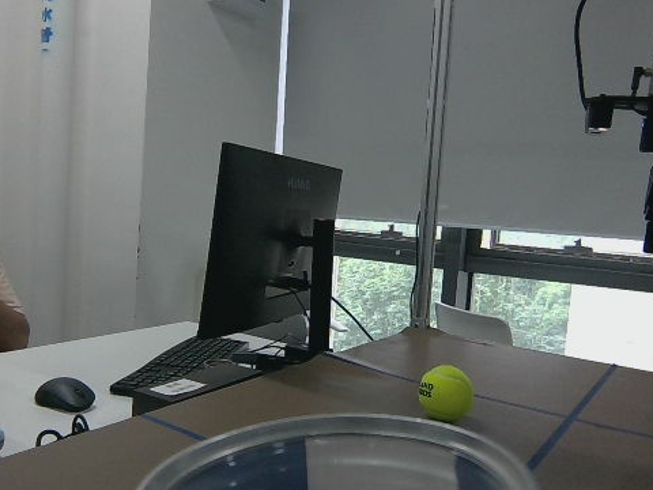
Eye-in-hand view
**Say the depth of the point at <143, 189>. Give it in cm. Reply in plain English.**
The camera sees the point at <143, 189> at a depth of 229.7 cm.

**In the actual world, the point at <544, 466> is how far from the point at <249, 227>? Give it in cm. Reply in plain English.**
A string stretched from the point at <544, 466> to the point at <249, 227> would measure 58.4 cm.

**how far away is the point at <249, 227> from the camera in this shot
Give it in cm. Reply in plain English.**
The depth of the point at <249, 227> is 106.0 cm.

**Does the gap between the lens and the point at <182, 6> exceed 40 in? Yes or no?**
Yes

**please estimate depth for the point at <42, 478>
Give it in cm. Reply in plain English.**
The point at <42, 478> is at a depth of 55.0 cm.

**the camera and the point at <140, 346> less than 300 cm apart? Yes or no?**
Yes

